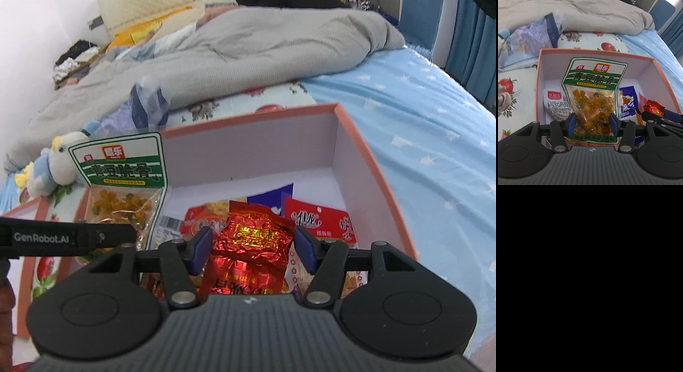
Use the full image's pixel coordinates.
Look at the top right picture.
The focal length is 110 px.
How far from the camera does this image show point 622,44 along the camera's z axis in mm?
481

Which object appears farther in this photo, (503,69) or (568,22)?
(568,22)

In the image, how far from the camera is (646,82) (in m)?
0.36

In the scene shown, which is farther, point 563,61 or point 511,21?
point 511,21

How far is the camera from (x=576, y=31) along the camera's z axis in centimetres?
44.1

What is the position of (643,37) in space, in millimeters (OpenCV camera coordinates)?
(348, -356, 610)

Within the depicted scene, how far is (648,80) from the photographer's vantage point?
349mm

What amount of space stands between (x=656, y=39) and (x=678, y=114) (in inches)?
30.69

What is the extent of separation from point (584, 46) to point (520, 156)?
42.1 centimetres

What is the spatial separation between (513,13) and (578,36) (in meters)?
0.35

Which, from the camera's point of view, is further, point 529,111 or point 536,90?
point 529,111

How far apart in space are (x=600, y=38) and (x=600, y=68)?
373 millimetres

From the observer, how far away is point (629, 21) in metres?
0.51

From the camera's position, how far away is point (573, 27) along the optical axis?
1.352 ft

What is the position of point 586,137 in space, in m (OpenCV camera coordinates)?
(-0.006, 0.059, 0.141)

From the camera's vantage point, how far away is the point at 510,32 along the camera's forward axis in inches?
11.37

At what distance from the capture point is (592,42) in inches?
16.99
